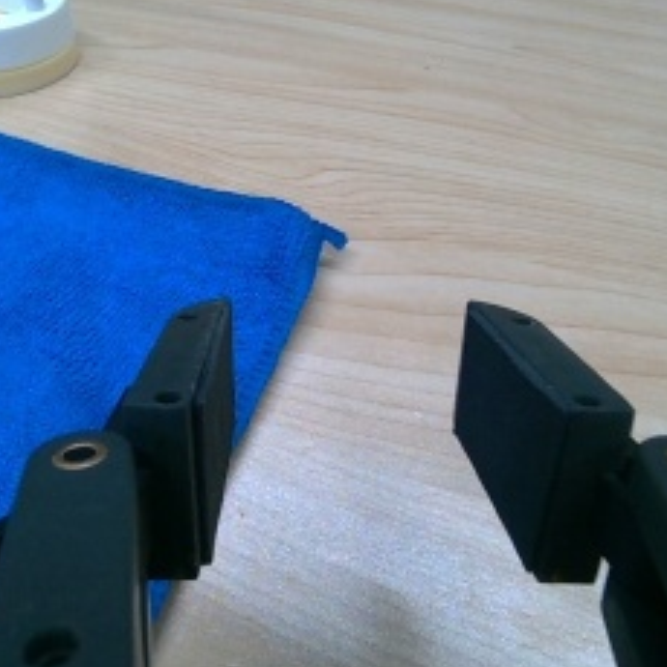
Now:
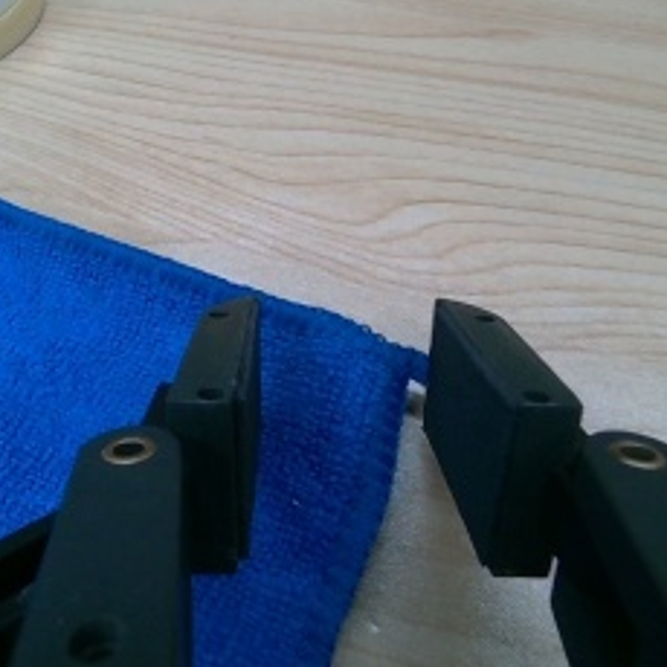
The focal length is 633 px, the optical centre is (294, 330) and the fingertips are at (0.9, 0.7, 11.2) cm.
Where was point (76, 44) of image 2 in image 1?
[104, 80]
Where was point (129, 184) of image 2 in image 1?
[145, 154]
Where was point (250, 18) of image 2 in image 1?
[225, 72]
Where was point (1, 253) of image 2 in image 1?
[62, 183]
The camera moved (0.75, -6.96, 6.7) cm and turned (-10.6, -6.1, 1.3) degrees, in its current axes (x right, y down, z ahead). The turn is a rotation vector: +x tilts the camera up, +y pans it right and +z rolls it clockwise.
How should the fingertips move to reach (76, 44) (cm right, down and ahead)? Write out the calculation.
Match in image 1: (104, 80)
Lens distortion: small
With the camera's turn undone = (104, 80) rotated by (10.6, 6.1, -1.3) degrees = (154, -54)
Disparity in y = -54 − 44 = -98 px
Pixels from centre = -54 − 330 = -384 px
Depth = (focal length × move down − pixels from centre × move ahead) / disparity = (633 × (-6.96) − (-384) × 6.7) / (-98) = (-4405.68 − (-2572.8)) / (-98) = -1832.88 / (-98) = 18.7 cm
Right of the camera = (x − centre x) × depth / focal length = (76 − 294) × 18.7 / 633 = -6.4 cm
Down from the camera = (y − centre y) × depth / focal length = (44 − 330) × 18.7 / 633 = -8.4 cm
From the fingertips = (right, down, depth) − fingertips = (-6.4, -8.4, 18.7) − (0.9, 0.7, 11.2) = (-7.3, -9.1, 7.5) cm
If I closed now, would that point be between the fingertips? no
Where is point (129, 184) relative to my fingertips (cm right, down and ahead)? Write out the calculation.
Match in image 1: (145, 154)
Lens distortion: small
With the camera's turn undone = (145, 154) rotated by (10.6, 6.1, -1.3) degrees = (201, 27)
Disparity in y = 27 − 184 = -157 px
Pixels from centre = 27 − 330 = -303 px
Depth = (focal length × move down − pixels from centre × move ahead) / disparity = (633 × (-6.96) − (-303) × 6.7) / (-157) = (-4405.68 − (-2030.1)) / (-157) = -2375.58 / (-157) = 15.1 cm
Right of the camera = (x − centre x) × depth / focal length = (129 − 294) × 15.1 / 633 = -3.9 cm
Down from the camera = (y − centre y) × depth / focal length = (184 − 330) × 15.1 / 633 = -3.5 cm
From the fingertips = (right, down, depth) − fingertips = (-3.9, -3.5, 15.1) − (0.9, 0.7, 11.2) = (-4.8, -4.2, 3.9) cm
If I closed now, would that point be between the fingertips? no
